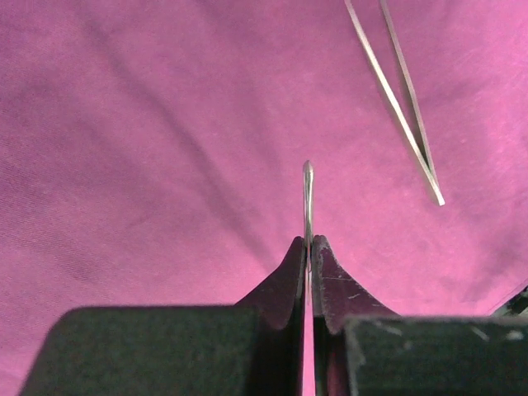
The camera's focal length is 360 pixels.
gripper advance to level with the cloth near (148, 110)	4.1 centimeters
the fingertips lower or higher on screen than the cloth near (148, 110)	Lower
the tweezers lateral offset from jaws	Right by 6.0 centimeters
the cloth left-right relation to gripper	Left
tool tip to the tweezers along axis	8.0 centimeters
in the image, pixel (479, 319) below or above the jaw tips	Below
